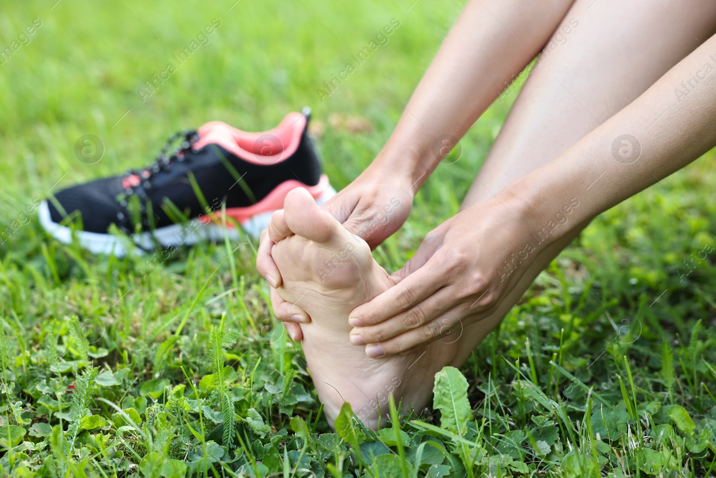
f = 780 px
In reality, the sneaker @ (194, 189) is 0.099m wide.
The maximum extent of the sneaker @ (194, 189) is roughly 0.252m.
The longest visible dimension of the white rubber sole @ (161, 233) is 0.258m.
